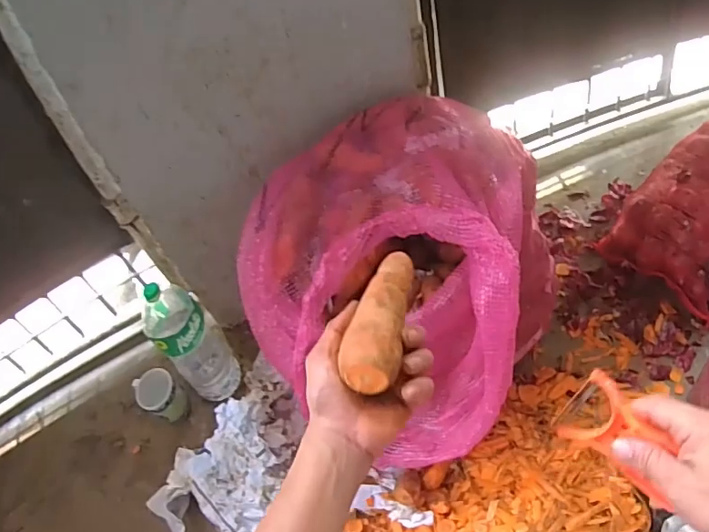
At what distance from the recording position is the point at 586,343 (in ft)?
3.153

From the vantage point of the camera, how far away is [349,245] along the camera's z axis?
664mm

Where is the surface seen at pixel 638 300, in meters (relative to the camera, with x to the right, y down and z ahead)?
(0.542, 0.062, 0.978)

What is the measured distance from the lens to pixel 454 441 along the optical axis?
711 millimetres

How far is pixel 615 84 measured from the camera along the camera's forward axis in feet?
3.805

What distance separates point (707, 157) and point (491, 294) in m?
0.778

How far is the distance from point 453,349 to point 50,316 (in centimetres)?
90.4

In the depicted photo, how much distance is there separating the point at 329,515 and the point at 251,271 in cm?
42.0

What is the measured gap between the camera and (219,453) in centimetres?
92.8

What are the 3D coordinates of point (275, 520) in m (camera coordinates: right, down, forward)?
(-0.068, 0.186, 0.390)

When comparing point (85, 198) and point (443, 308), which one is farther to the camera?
point (85, 198)

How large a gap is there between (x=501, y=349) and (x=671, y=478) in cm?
35.0

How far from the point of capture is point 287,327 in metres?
0.722

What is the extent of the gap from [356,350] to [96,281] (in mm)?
1028

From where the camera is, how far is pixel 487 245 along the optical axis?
0.621 meters

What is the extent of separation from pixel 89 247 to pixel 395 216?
711 mm

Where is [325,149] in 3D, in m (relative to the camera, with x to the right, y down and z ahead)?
(-0.046, -0.164, 0.791)

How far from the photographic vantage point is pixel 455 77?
1024mm

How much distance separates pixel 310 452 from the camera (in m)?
0.429
